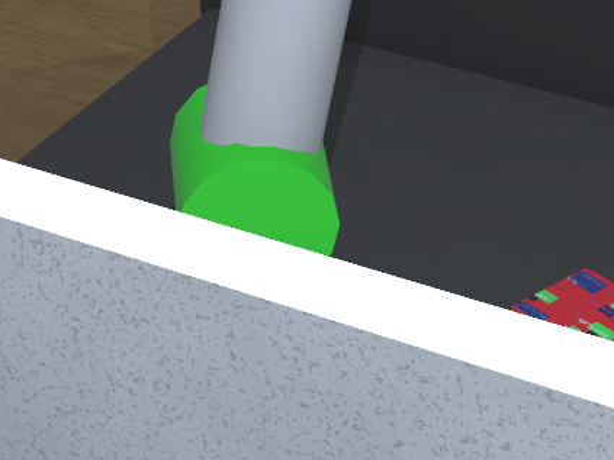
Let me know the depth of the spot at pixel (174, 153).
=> 1.33 meters
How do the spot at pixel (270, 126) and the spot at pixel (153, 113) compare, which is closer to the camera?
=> the spot at pixel (270, 126)
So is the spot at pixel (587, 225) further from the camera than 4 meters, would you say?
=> nope
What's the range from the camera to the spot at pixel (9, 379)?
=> 0.49 meters
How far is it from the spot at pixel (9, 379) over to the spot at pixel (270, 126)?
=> 0.77 meters
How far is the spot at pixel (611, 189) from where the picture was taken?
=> 1.57 meters
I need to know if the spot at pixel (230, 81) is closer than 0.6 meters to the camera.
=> nope
